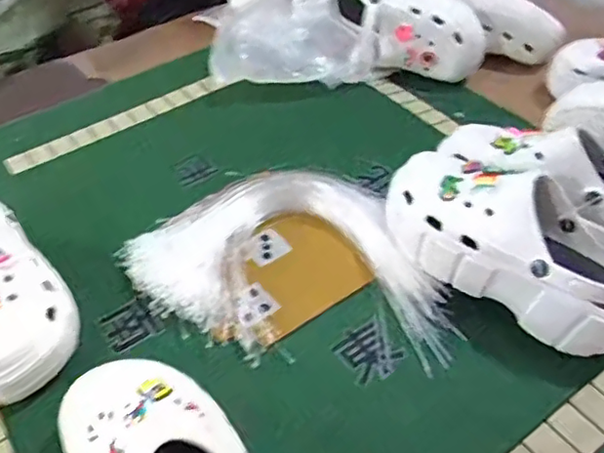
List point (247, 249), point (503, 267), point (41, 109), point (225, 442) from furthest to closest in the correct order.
point (41, 109) → point (247, 249) → point (503, 267) → point (225, 442)

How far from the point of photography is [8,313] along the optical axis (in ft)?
1.734

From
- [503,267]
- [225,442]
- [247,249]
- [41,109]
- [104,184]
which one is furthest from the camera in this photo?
[41,109]

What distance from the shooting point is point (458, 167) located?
62.6 centimetres

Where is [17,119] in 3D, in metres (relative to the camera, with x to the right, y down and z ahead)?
(-0.427, -0.160, 0.851)

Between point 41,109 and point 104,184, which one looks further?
point 41,109

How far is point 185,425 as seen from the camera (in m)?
0.419

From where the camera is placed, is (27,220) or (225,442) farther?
(27,220)

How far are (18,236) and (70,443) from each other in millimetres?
245

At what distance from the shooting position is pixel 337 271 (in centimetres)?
67.0

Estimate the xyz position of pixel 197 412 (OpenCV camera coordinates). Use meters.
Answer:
(-0.077, 0.136, 0.436)

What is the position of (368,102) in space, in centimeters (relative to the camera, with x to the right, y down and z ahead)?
(9.4, -17.7, 83.2)

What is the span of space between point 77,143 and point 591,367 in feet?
2.233

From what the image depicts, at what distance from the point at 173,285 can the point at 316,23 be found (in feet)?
1.725

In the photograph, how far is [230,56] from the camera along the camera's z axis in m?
0.884

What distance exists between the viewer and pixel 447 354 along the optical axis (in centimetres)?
57.1

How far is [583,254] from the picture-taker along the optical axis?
22.80 inches

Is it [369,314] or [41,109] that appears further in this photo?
[41,109]

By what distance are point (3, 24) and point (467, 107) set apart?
37.64 inches

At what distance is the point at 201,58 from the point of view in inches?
36.13

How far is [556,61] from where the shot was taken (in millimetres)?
849

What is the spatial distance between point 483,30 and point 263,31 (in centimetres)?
32.8

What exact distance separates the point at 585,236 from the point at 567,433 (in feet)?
0.585
